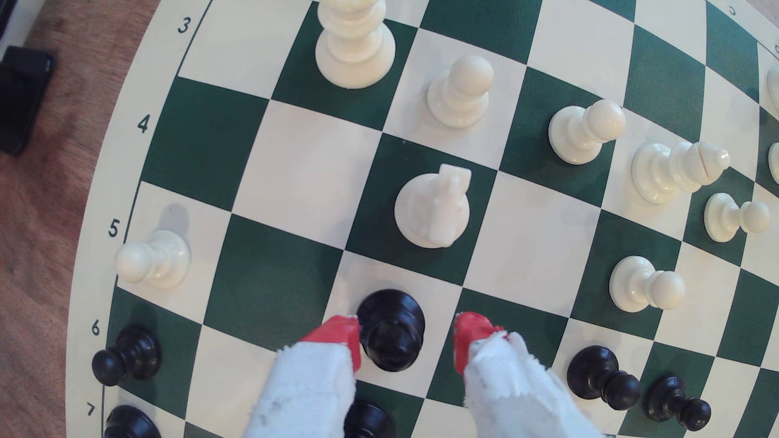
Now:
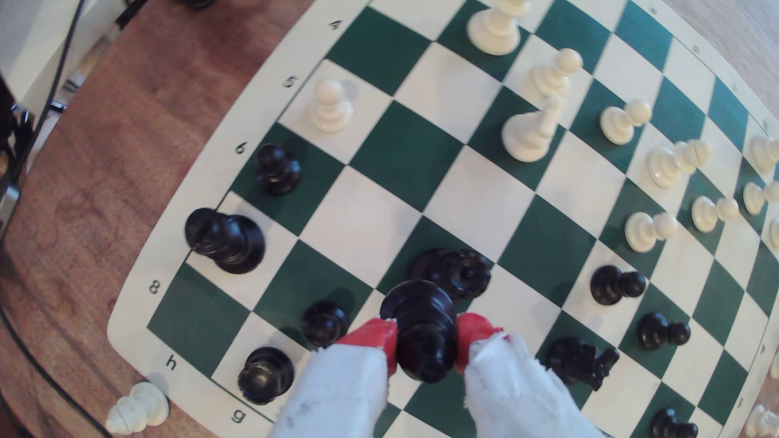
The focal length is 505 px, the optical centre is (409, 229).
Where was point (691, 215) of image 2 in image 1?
[704, 224]
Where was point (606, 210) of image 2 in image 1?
[579, 270]
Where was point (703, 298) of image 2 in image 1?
[731, 321]
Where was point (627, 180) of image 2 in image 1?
[603, 213]
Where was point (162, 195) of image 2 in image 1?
[61, 384]
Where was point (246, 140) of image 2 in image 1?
[100, 313]
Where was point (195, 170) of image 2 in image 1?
[73, 356]
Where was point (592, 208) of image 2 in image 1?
[556, 275]
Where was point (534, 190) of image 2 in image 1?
[463, 280]
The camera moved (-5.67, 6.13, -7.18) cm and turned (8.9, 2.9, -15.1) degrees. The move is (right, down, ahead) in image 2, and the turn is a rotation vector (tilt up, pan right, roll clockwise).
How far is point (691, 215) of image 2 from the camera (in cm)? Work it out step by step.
In image 1: (704, 224)
Lens distortion: too large to triangulate
Depth by eye: about 23.9 cm
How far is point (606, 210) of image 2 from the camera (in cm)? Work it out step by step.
In image 1: (579, 270)
Lens distortion: too large to triangulate
Depth by eye: about 23.1 cm
